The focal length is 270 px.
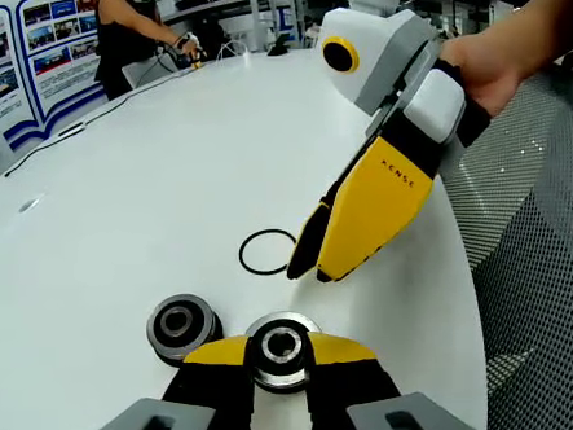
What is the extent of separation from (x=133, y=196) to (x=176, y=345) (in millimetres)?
222

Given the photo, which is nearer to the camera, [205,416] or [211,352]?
[205,416]

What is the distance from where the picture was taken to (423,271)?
0.556 feet

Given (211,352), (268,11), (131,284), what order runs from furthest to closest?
(268,11)
(131,284)
(211,352)

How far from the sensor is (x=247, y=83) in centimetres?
68.8

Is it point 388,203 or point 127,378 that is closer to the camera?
point 388,203

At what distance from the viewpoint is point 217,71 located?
995mm

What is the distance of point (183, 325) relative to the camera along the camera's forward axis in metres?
0.135

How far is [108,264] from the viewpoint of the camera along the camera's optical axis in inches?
7.93

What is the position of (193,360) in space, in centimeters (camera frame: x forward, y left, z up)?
(8.4, 3.3, -5.2)

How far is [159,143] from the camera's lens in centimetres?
41.0

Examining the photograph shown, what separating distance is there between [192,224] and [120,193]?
0.456 ft

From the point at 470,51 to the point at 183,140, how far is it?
397 mm

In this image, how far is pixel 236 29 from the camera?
2288 mm

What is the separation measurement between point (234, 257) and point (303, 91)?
1.537 feet

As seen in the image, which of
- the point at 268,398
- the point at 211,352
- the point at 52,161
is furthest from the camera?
the point at 52,161

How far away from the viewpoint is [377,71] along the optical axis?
148mm

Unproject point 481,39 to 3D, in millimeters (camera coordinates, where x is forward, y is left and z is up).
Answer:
(115, -128, 111)

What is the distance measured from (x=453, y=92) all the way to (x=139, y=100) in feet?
3.234

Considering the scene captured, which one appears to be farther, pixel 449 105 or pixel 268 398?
pixel 268 398

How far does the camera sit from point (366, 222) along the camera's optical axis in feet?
0.337

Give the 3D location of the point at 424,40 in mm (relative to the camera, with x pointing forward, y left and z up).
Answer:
(126, -85, 104)

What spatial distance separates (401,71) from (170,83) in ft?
3.654
